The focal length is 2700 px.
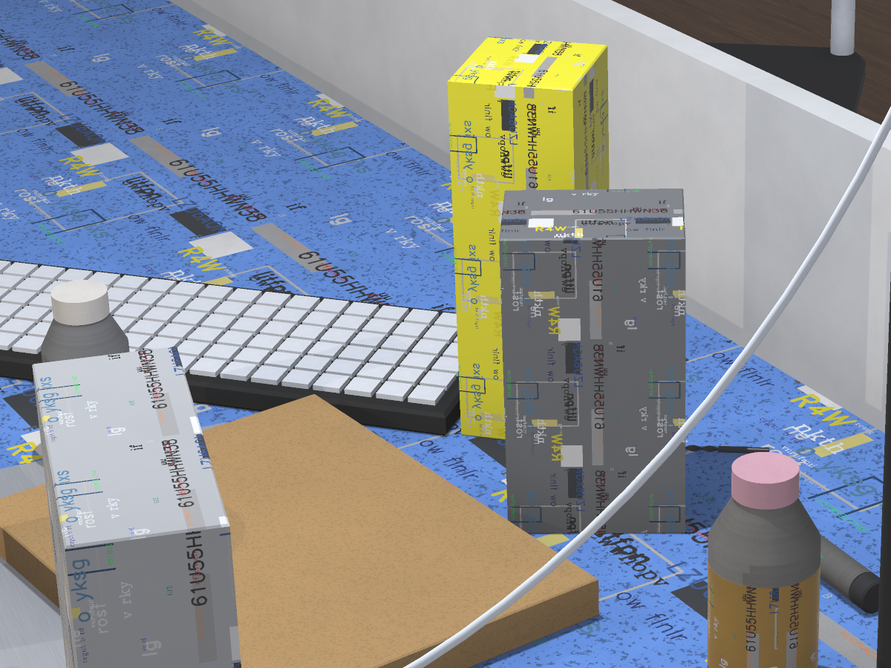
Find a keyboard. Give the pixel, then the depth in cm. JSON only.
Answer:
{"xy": [260, 344], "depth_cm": 156.9}

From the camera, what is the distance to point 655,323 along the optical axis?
133.4cm

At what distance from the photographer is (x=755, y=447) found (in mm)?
1459

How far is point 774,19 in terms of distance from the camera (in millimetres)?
4760

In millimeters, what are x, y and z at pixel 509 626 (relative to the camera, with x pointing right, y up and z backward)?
(30, -139, -1280)

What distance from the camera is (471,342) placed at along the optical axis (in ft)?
4.808

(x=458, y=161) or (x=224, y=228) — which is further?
(x=224, y=228)

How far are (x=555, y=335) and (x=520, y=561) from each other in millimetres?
114

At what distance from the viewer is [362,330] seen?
1582mm

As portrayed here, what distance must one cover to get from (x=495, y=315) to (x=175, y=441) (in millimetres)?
453

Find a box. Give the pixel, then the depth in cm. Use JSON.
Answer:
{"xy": [593, 357], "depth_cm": 134.4}

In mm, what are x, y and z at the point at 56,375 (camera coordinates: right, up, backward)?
(-155, -17, -1078)

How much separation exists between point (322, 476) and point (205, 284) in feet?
0.925

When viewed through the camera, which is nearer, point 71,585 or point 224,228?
point 71,585

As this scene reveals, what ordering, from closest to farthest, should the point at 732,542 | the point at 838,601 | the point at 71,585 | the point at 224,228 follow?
the point at 71,585 < the point at 732,542 < the point at 838,601 < the point at 224,228

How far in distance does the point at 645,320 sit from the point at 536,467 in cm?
9.9

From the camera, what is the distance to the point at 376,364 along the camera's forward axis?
5.050 feet

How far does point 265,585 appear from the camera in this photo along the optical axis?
1.308 m

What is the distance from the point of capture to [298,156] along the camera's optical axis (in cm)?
188.4
